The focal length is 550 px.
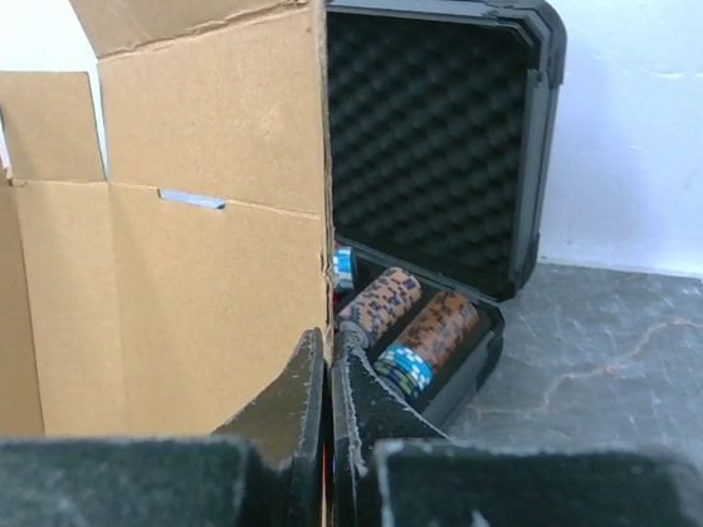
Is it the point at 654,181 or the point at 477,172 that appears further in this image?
the point at 654,181

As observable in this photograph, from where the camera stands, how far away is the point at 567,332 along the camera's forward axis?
0.460m

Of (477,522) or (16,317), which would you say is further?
(16,317)

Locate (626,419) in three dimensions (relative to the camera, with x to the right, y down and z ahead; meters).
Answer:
(0.198, 0.112, 0.392)

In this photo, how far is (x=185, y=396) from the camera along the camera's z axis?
240 millimetres

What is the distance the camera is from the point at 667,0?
1.233ft

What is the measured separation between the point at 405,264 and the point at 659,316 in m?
0.216

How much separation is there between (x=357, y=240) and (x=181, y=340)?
0.928 feet

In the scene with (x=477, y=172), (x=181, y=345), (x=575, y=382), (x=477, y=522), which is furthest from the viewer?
(x=575, y=382)

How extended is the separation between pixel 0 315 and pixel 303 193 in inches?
9.15

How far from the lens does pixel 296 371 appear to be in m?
0.109

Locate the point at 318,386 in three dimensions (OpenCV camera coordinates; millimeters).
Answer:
(-6, 23, 101)

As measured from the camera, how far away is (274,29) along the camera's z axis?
0.511 feet

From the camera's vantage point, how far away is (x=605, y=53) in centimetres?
41.0

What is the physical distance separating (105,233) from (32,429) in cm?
13.8

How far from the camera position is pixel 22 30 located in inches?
22.11

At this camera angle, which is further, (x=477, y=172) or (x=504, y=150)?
(x=477, y=172)

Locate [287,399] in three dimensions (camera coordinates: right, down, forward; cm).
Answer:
(-1.1, 2.4, 9.3)

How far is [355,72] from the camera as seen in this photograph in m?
0.407

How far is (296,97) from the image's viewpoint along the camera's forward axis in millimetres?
153

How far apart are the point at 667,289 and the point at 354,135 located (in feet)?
0.998

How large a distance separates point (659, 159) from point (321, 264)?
0.401m

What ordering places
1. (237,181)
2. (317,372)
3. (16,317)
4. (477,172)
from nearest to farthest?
(317,372) < (237,181) < (16,317) < (477,172)
